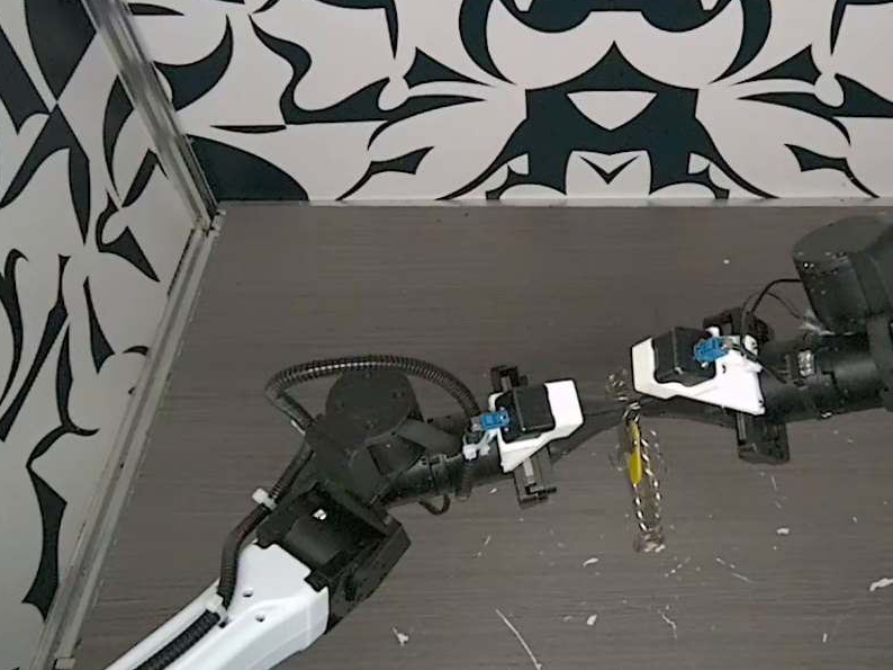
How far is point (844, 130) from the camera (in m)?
1.191
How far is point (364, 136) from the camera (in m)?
1.177
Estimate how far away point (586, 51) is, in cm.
108.4
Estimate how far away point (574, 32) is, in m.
1.061
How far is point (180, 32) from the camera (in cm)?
104.6
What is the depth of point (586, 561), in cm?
89.7
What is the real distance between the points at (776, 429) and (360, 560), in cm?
29.5
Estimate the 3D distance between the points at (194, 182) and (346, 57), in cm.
31.0
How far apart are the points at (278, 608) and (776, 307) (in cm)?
36.6
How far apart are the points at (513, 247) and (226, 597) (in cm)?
78.8
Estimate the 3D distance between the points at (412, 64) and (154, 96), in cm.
33.4
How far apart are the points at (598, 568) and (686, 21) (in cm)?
65.8
